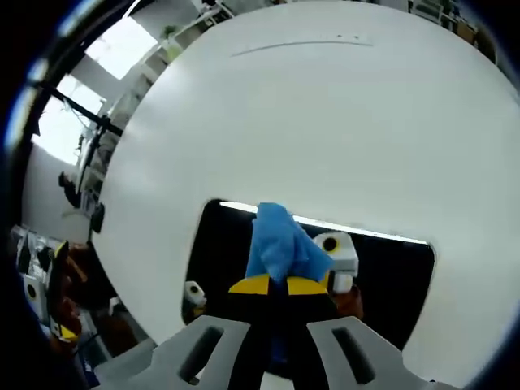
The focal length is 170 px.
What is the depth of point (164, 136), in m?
0.262
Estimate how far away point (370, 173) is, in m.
0.130
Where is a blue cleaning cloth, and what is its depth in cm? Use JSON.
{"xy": [282, 252], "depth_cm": 10.3}
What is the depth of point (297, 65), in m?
0.198
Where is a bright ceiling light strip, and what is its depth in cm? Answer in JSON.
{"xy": [233, 205], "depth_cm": 16.3}
